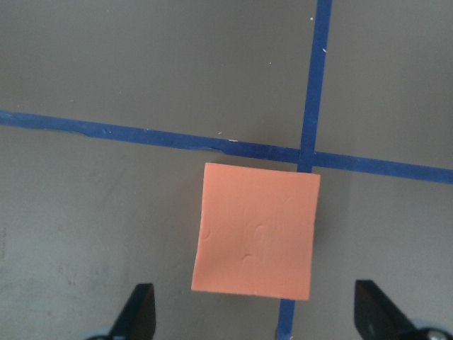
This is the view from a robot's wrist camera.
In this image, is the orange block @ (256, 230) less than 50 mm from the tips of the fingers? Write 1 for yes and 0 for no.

1

